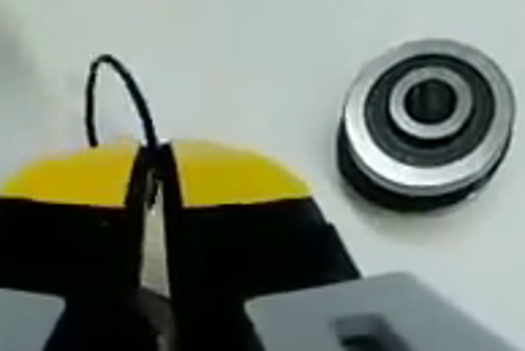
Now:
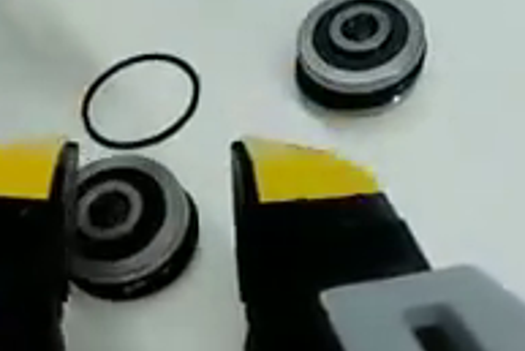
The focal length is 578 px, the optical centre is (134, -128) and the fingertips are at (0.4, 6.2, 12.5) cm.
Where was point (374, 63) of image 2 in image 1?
[451, 144]
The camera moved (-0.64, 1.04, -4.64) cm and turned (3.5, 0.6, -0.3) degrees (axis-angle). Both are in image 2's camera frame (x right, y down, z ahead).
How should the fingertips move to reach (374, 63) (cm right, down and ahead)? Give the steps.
Same point in image 1: (451, 144)
Lens distortion: too large to triangulate
Depth ≈ 15.8 cm
Right of the camera ≈ 7.3 cm
Down from the camera ≈ 5.8 cm
Offset = (right, down, depth) - fingertips = (7.3, 5.8, 15.8) - (0.4, 6.2, 12.5) = (6.9, -0.4, 3.3) cm
Between the fingers? no
